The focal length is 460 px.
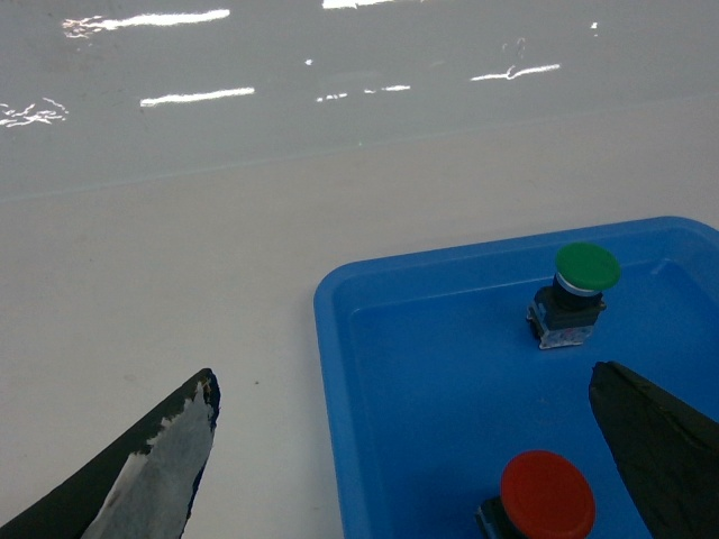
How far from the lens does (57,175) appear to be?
480mm

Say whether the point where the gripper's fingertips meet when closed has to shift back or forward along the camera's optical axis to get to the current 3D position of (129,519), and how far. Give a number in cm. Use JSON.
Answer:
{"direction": "back", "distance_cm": 3.2}

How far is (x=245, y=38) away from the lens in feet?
1.504

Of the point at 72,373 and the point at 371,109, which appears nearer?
the point at 72,373

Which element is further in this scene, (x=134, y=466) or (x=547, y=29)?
(x=547, y=29)

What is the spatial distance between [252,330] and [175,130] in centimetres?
27.0

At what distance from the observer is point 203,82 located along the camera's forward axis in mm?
470

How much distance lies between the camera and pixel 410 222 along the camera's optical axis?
42.7 cm

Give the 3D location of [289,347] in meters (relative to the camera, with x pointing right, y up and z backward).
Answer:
(-0.058, -0.048, -0.334)

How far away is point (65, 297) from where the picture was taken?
0.377 metres

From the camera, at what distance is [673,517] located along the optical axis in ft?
0.264

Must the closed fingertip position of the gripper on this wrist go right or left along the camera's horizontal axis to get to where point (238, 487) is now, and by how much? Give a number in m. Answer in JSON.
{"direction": "left", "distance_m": 0.085}

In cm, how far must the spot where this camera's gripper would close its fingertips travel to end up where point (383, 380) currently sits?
21.5

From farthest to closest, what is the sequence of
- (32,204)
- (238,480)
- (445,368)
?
(32,204) → (445,368) → (238,480)

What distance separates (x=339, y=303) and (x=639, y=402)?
0.257 m

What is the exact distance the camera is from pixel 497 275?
35.9cm

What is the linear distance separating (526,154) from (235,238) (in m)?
0.327

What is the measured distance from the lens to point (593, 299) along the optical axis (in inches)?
11.15

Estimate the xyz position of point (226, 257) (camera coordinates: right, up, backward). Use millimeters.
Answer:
(-126, 22, -403)

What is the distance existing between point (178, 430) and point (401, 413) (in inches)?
8.98

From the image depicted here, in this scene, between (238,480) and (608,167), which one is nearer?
(238,480)

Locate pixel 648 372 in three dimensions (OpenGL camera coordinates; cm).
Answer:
(19.2, -6.2, -30.9)

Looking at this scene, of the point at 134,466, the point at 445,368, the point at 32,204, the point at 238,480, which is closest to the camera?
the point at 134,466

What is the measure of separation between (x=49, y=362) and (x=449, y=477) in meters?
0.295

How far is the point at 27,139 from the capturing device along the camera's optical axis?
1.508 ft

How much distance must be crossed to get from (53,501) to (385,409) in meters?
0.244

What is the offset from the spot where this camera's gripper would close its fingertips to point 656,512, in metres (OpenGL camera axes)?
(0.047, -0.022, 0.014)
